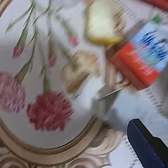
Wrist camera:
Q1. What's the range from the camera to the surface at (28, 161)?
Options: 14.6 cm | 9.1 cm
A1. 14.6 cm

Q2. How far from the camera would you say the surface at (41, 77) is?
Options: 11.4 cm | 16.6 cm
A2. 16.6 cm

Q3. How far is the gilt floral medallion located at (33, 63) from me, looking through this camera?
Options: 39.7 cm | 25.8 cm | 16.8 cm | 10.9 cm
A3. 16.8 cm

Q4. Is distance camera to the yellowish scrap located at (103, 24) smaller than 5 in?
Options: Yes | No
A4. No

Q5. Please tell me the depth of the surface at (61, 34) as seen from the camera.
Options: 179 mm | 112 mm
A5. 179 mm

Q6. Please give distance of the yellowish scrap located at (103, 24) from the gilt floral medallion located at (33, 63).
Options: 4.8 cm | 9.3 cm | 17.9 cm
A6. 9.3 cm

